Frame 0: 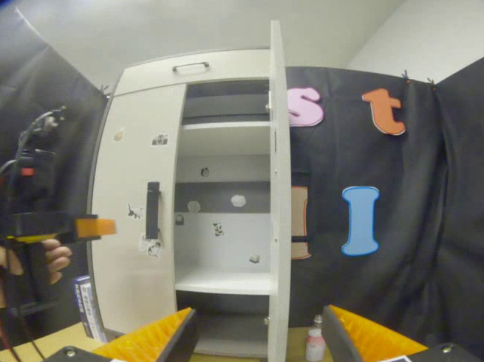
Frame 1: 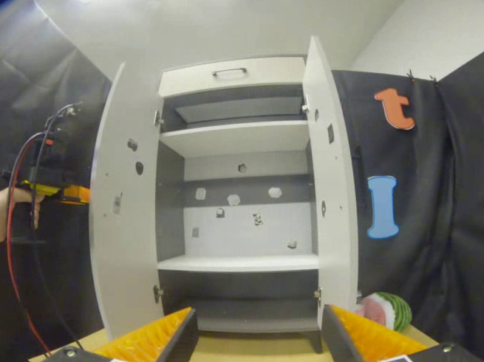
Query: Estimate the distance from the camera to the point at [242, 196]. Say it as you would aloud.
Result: Ninety-three centimetres
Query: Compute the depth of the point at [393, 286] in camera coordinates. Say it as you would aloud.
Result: Eighty-three centimetres
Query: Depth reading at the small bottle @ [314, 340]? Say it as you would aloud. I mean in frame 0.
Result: Fifty-seven centimetres
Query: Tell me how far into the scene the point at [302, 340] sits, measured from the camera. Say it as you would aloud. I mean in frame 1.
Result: Fifty-eight centimetres
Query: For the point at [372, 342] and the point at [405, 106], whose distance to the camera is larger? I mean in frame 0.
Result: The point at [405, 106]
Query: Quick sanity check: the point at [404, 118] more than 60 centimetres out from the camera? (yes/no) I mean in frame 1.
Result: Yes
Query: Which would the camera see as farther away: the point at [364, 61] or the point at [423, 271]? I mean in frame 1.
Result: The point at [364, 61]
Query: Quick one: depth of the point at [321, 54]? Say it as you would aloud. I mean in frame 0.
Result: One hundred ninety-three centimetres
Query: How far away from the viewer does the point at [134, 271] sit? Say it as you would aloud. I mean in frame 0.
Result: Fifty centimetres
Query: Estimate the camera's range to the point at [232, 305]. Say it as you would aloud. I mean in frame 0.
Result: Seventy-nine centimetres
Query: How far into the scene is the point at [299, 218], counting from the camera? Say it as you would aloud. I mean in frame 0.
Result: Eighty-seven centimetres
